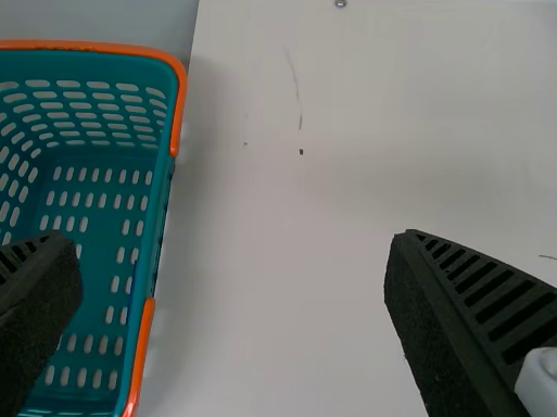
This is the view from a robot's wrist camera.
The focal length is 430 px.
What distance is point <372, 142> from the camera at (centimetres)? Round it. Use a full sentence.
Point <372, 142> sits 45 centimetres from the camera.
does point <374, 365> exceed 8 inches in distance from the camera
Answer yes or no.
yes
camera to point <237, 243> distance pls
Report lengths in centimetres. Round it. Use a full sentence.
From the lens, point <237, 243> is about 40 centimetres away.
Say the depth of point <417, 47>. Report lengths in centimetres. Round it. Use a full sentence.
Seen from the camera, point <417, 47> lies at a depth of 50 centimetres.
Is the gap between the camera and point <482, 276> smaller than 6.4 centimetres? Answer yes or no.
no
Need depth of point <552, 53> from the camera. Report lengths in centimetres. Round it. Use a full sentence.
The range from the camera to point <552, 53> is 50 centimetres.
